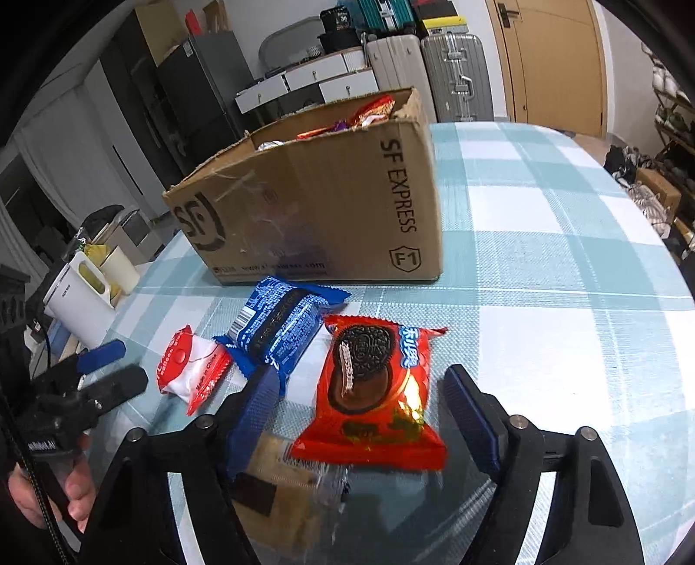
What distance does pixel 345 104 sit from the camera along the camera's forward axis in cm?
20.8

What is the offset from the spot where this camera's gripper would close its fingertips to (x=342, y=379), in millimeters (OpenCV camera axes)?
(-8, -3, -16)

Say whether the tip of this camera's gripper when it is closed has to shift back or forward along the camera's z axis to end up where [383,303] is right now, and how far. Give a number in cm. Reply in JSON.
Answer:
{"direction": "forward", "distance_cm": 4.1}

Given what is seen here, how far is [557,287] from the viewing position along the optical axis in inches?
5.35

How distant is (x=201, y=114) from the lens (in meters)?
1.406

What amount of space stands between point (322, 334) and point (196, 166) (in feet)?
8.619

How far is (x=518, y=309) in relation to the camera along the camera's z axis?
137mm

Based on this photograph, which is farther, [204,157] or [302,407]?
[204,157]

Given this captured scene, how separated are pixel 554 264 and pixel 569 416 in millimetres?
104

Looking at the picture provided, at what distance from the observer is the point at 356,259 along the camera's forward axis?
163 mm

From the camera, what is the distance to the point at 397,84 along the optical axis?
3.814 feet

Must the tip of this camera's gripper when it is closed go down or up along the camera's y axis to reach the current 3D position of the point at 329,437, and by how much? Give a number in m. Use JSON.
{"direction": "down", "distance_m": 0.022}

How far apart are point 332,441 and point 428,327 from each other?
82mm

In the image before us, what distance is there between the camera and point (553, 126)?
1.363m

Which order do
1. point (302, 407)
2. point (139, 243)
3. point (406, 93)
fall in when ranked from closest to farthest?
point (302, 407)
point (406, 93)
point (139, 243)

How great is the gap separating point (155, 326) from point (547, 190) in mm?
446

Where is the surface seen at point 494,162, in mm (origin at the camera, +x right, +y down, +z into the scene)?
(160, -164, 255)

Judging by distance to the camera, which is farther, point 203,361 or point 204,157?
point 204,157

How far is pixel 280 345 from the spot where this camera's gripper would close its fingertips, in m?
0.048

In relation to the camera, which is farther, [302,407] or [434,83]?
[434,83]

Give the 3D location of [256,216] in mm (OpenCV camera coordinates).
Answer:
(-64, -53, 152)

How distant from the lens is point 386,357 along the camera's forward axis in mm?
111

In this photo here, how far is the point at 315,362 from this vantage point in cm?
15.5

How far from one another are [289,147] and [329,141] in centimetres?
2.1

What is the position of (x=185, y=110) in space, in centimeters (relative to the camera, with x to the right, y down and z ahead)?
(-140.1, -153.6, 138.0)

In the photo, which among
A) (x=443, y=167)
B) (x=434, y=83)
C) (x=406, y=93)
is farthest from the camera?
(x=434, y=83)

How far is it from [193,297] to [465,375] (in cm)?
27.0
